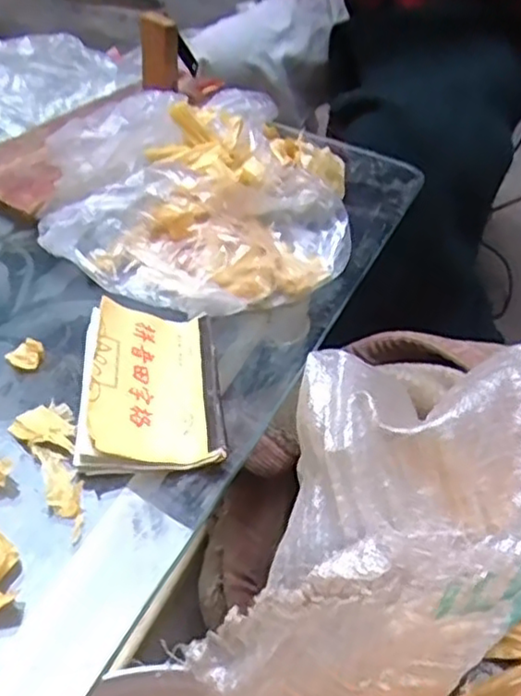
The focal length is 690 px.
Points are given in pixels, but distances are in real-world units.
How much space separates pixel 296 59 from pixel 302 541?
883 mm

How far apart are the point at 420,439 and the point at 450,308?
578 mm

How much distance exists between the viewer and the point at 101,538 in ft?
1.363

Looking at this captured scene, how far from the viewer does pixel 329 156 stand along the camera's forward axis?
0.722 meters

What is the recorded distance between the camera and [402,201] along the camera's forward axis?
0.739 meters

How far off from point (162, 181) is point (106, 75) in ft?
1.205

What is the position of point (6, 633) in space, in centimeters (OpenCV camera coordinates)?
(-13.5, 15.1, 37.2)

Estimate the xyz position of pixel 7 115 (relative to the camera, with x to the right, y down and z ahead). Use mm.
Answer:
(-280, -259, 773)

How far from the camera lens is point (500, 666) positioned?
0.396 metres

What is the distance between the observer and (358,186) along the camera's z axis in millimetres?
747

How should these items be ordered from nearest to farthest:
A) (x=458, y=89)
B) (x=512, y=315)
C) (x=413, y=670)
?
1. (x=413, y=670)
2. (x=458, y=89)
3. (x=512, y=315)

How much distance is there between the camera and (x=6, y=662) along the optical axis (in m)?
0.362

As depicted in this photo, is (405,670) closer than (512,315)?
Yes

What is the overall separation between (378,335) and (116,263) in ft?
1.103

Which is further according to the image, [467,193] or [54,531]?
[467,193]

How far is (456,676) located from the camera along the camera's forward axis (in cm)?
35.8

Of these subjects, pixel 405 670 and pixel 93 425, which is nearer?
pixel 405 670

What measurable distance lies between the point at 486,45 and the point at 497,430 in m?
0.708

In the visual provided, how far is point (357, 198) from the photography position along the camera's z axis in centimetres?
73.3

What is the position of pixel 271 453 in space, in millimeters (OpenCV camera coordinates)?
(11, 101, 665)

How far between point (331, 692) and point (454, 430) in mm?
156

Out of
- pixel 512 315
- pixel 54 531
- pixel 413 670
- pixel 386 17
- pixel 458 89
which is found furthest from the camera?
pixel 512 315

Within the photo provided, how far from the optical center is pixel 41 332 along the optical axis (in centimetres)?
52.9
